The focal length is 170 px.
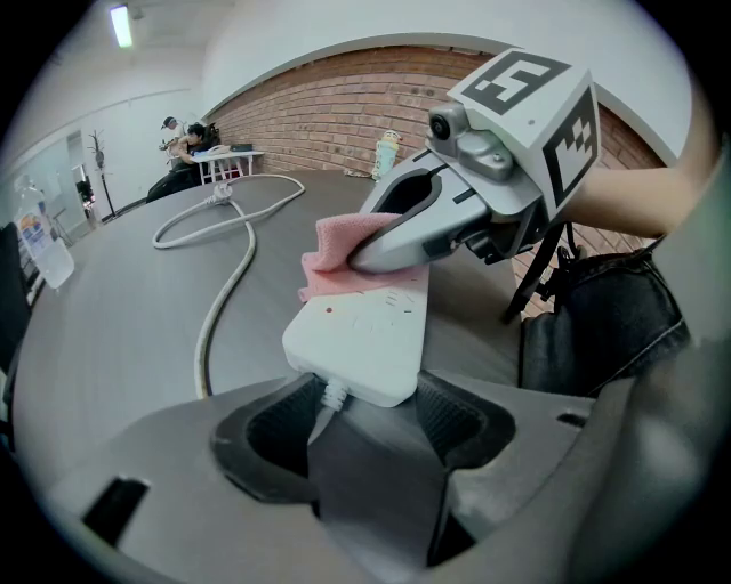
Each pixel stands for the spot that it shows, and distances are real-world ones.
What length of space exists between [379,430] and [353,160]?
1123 millimetres

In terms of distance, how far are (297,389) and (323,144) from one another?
4.270 feet

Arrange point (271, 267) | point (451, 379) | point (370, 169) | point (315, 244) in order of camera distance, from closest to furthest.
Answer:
point (451, 379) < point (271, 267) < point (315, 244) < point (370, 169)

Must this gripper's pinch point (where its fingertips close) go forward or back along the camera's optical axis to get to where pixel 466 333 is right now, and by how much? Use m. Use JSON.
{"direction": "forward", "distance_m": 0.053}

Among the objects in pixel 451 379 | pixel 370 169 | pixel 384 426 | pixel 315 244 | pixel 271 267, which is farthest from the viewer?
pixel 370 169

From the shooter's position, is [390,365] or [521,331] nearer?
[390,365]

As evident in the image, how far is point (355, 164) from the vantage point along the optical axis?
856 millimetres

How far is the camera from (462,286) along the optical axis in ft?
0.73

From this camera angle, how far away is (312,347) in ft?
0.31

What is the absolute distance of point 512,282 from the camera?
0.28m

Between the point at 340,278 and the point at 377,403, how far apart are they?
0.09 m

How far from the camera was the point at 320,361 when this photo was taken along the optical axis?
0.09m

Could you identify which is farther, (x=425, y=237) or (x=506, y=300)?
(x=506, y=300)

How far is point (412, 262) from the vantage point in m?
0.12

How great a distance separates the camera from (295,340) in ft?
0.31

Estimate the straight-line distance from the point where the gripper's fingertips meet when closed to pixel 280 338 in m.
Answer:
0.08

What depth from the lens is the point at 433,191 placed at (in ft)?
0.34

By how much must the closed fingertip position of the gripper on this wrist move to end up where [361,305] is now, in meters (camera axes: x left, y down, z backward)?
(0.011, -0.042, -0.014)

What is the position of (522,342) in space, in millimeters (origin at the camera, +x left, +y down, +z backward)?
(-196, 67, -166)

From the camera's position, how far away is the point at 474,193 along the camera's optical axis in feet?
0.28

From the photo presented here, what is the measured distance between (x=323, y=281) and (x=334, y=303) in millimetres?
20

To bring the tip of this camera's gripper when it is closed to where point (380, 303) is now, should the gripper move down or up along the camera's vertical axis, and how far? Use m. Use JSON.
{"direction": "up", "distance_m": 0.042}

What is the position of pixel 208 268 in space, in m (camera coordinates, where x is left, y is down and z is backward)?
(0.174, -0.023, -0.152)

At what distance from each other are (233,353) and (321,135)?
130.2cm

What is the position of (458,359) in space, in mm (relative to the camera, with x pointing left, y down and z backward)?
(-84, 64, -139)

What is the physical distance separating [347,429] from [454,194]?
0.523ft

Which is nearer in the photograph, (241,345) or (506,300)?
(241,345)
